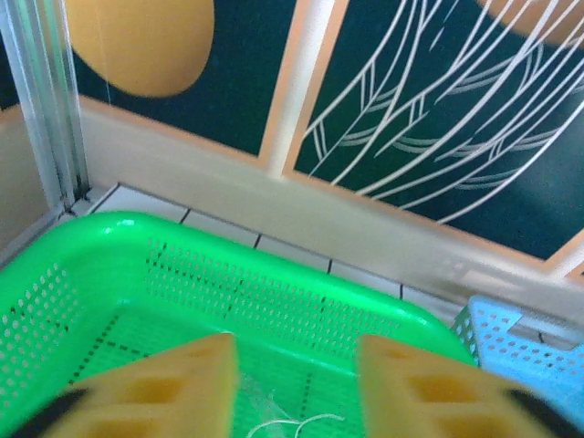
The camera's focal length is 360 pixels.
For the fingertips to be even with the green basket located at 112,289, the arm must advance twenty-one centimetres.
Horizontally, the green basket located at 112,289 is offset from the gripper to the left.
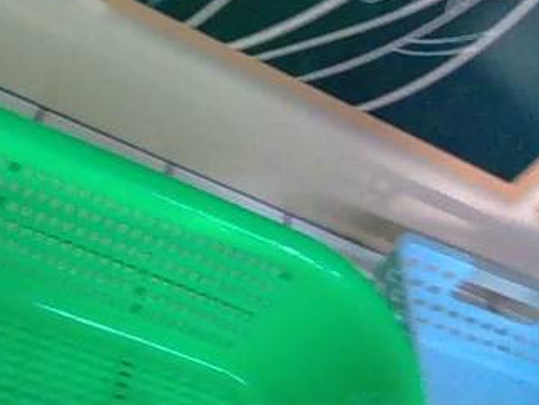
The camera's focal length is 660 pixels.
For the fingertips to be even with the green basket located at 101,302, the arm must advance twenty-one centimetres.
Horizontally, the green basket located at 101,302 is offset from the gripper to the left.
